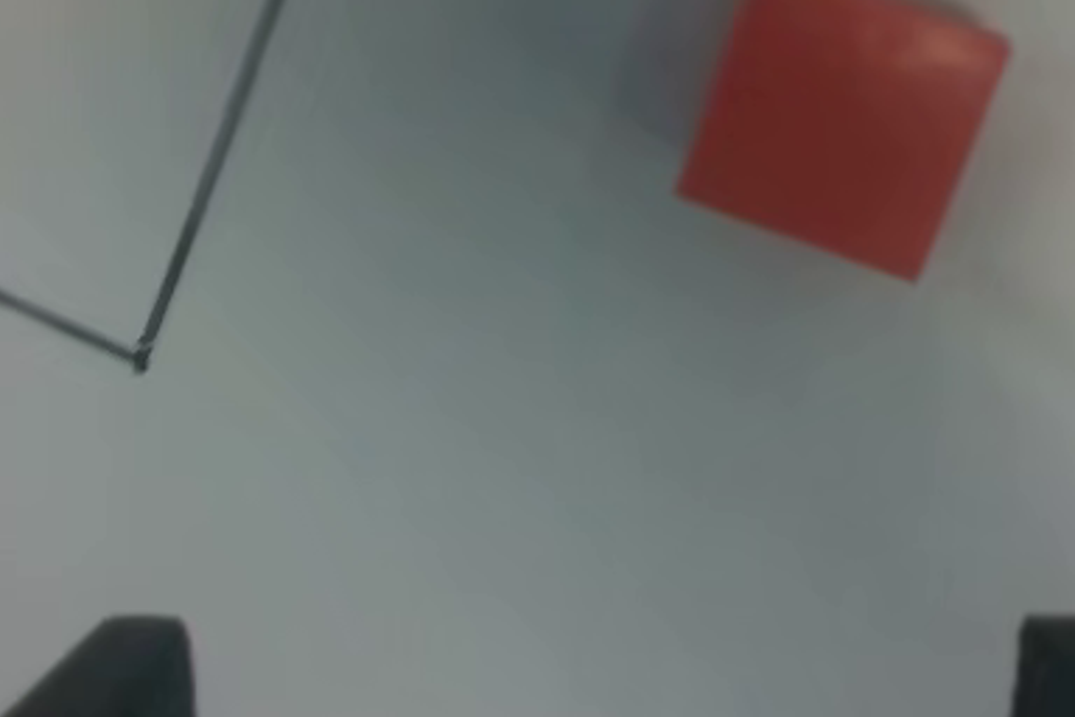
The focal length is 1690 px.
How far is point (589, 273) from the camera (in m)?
0.304
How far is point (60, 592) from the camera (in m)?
0.339
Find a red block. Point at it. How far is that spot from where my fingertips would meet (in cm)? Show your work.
Where the fingertips would meet: pixel (616, 676), depth: about 12.4 cm
Red block: pixel (849, 99), depth: about 25.9 cm
Forward = object depth - fingertip depth = 25.9 - 12.4 = 13.5 cm
Right of the fingertips: about 3.9 cm
Down from the fingertips: about -5.5 cm
Distance = sqrt(forward^2 + right^2 + down^2) = sqrt(13.5^2 + 3.9^2 + (-5.5)^2) = 15.1 cm
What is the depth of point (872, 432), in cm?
30.4
